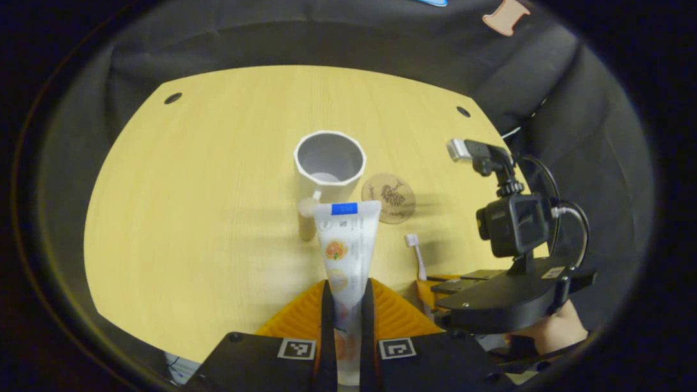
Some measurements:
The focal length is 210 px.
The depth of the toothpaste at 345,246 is one hundred fourteen millimetres.
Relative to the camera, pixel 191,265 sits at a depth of two hundred twenty-eight millimetres.
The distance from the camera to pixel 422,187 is three hundred eighty-three millimetres.
